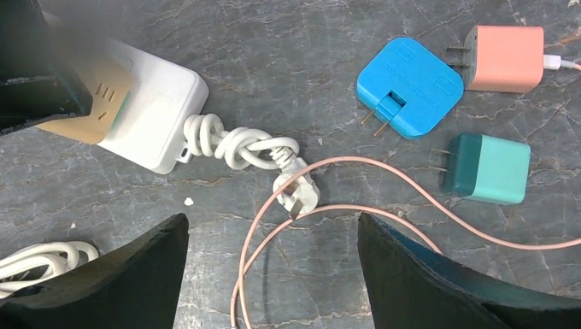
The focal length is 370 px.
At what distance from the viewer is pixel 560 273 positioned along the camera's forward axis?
25.1cm

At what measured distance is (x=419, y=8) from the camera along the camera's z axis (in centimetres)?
29.4

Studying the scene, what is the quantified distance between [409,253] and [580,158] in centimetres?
23.7

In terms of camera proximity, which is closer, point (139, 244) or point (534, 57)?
point (139, 244)

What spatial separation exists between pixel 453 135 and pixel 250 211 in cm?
15.9

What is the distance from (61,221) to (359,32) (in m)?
0.28

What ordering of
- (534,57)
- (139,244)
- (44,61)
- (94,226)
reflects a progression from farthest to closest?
(94,226) → (534,57) → (44,61) → (139,244)

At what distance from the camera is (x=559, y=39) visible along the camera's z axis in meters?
0.28

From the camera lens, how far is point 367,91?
0.27 meters

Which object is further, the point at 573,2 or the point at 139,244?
the point at 573,2

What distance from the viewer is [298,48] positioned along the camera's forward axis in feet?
0.97

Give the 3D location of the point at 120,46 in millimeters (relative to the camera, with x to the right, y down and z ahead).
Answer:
(-129, -89, 277)

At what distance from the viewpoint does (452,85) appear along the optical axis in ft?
0.86

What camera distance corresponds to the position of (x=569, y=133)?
26.7 cm

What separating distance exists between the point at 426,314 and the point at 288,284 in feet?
0.63

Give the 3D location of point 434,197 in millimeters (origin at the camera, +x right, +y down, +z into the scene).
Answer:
(103, 24, 267)

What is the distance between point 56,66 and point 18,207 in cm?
17.8

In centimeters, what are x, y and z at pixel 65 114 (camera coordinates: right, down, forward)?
(-12.4, -2.7, 19.9)

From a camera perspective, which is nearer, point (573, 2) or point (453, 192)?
point (453, 192)

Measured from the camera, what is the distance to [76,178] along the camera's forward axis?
0.29m

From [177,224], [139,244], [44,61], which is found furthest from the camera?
[44,61]

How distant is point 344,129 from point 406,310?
0.20 meters

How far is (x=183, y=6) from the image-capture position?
31.3cm
